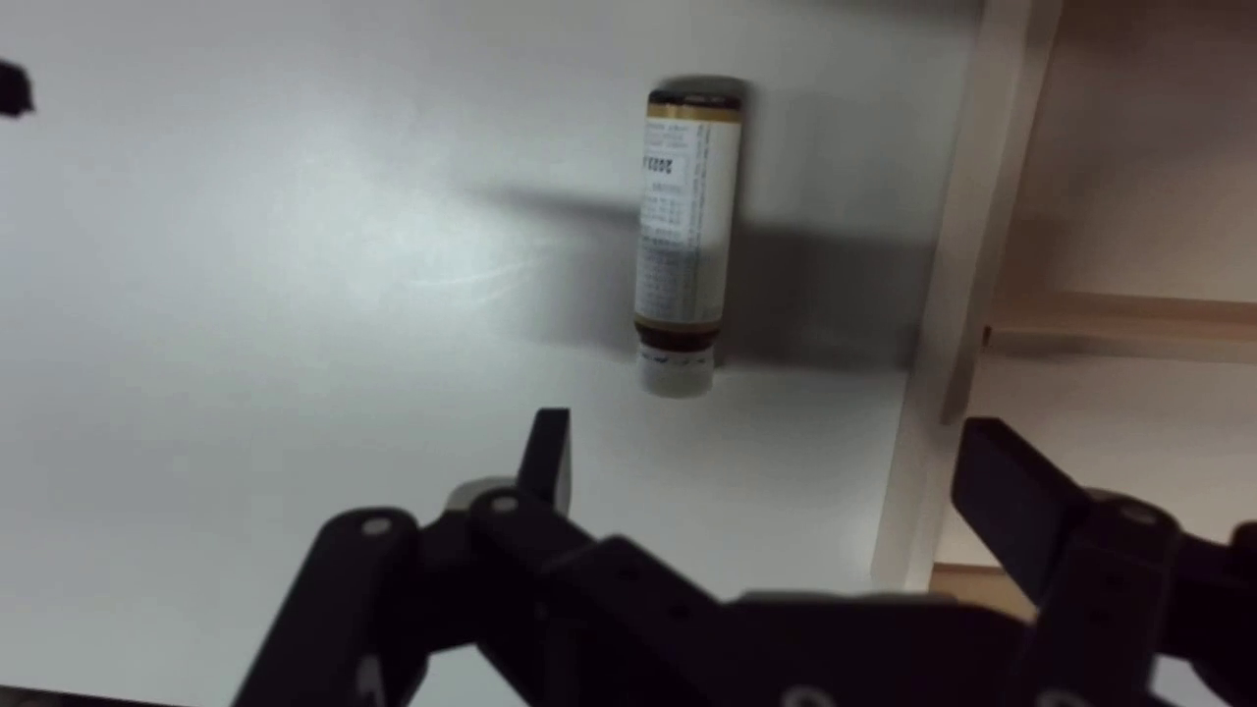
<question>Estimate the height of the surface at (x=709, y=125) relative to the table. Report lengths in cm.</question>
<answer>2.3 centimeters</answer>
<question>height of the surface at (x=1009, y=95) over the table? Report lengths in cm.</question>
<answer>2.2 centimeters</answer>
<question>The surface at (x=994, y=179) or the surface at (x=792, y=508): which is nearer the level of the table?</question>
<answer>The surface at (x=792, y=508)</answer>
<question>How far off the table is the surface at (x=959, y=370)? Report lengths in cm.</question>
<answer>2.5 centimeters</answer>
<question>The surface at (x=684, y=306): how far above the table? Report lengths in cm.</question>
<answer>2.3 centimeters</answer>
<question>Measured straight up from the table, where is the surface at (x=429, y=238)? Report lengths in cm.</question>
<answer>0.0 centimeters</answer>
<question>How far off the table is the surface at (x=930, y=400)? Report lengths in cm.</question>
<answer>1.6 centimeters</answer>
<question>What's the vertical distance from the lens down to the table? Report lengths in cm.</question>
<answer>20.2 centimeters</answer>
